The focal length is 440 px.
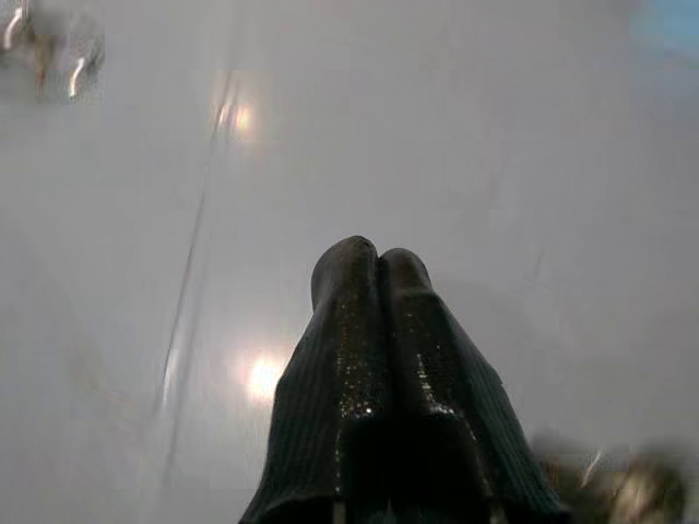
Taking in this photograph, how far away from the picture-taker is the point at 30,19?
192 millimetres

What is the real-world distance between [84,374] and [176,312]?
24mm

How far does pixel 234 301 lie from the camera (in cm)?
11.6

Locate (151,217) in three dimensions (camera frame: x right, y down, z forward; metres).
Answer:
(-0.059, -0.012, 0.131)

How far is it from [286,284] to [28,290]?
0.212 feet

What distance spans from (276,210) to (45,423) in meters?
0.081

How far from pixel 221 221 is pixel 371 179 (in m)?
0.054

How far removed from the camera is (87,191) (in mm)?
134

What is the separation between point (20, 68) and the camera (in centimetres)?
17.1

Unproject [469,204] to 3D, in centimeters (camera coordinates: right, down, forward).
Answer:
(4.2, -1.8, 15.2)

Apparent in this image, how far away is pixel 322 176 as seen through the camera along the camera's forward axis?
15.3 cm

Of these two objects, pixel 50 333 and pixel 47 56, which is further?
pixel 47 56

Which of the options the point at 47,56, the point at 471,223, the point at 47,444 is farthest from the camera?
the point at 47,56

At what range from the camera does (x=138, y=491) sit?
0.086m

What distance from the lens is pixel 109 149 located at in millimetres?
148

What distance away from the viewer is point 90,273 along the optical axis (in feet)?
0.379

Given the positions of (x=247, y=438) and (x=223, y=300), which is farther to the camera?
(x=223, y=300)

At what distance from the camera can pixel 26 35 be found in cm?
18.4

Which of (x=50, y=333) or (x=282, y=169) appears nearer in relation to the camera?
(x=50, y=333)

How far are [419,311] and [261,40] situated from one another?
0.189 metres

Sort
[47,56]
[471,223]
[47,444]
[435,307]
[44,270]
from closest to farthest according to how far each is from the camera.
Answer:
[435,307], [47,444], [44,270], [471,223], [47,56]

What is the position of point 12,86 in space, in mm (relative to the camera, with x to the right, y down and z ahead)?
(-126, -64, 163)

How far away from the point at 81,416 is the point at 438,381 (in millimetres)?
80
